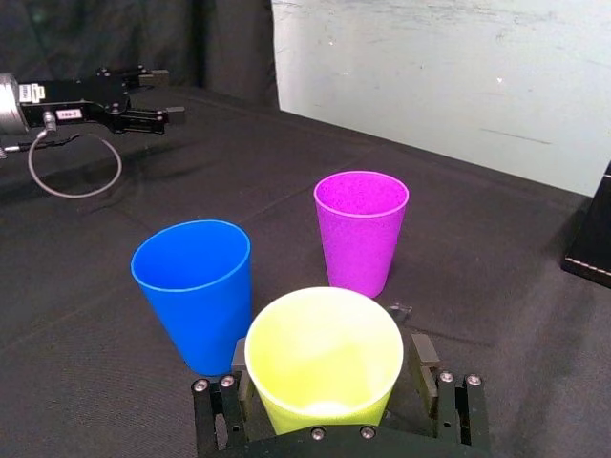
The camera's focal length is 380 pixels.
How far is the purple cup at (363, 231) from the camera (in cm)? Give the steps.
Physical span ≈ 5.5 cm
Edges: (318, 220), (396, 240)
Apparent span = sqrt((396 - 318)^2 + (240 - 220)^2) = 81 px
Depth = focal length * physical span / apparent span = 380 * 5.5 / 81 = 25.8 cm
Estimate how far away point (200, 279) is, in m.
0.249
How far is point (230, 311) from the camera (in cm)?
20.4
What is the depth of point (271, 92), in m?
0.923
